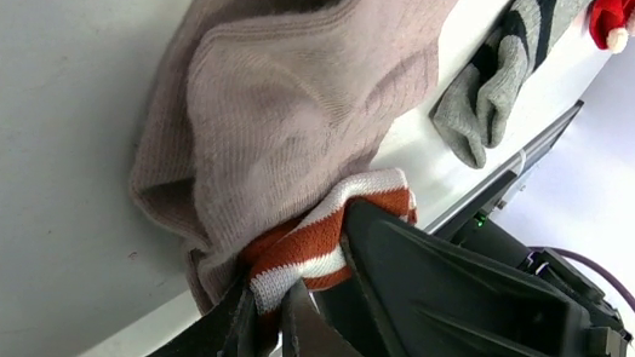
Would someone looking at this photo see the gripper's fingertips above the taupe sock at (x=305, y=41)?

No.

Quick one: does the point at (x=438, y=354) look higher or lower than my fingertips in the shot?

Lower.

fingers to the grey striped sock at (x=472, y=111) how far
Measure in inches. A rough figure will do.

About 5 inches.

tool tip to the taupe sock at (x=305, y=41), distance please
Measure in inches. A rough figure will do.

About 3 inches.

